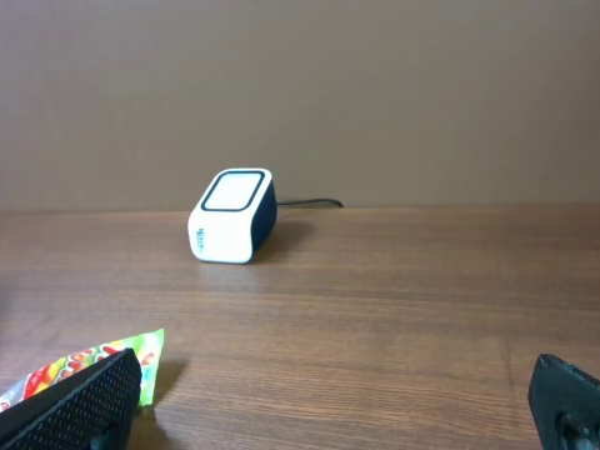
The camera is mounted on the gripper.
How far away does point 253,334 sit from the point where this was shot? Use a full sentence. Relative to the camera, point 253,334 sits at a depth of 40.0 cm.
Who's farther from the camera here, point 488,290 or point 70,371? Use a full sentence. Between point 488,290 and point 70,371, the more distant from the lens is point 488,290.
Point 104,29 — depth? Tell me briefly. The image puts point 104,29 at a depth of 61.3 cm.
I want to know how far point 199,209 is from the camera. Tell me briefly. Point 199,209 appears at a camera distance of 54.0 cm.
Tell me the distance between the camera and point 306,229. Use a full sentence. The estimated depth of point 306,229 from the camera is 59.4 cm.
